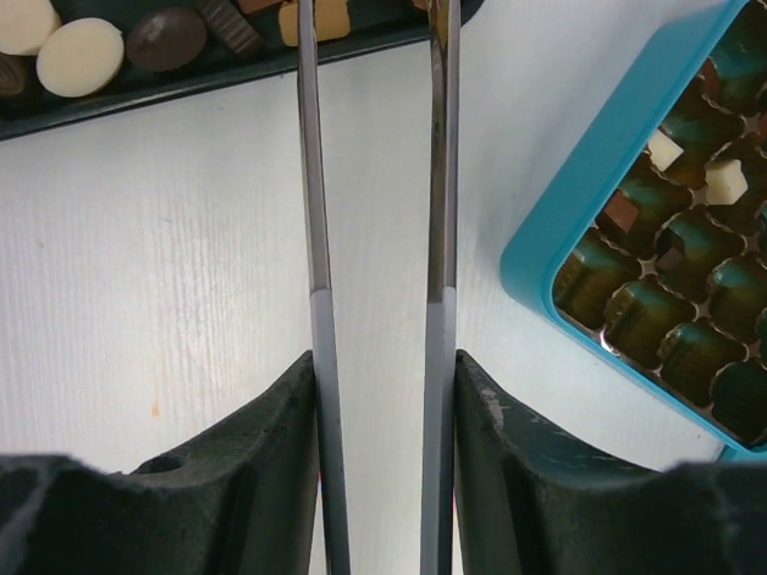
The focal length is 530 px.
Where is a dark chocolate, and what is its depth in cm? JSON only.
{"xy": [5, 76], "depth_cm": 22.7}
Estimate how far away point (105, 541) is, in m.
0.04
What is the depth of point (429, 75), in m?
0.27
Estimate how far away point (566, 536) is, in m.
0.05
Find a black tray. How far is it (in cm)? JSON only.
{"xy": [390, 23], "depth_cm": 25.7}
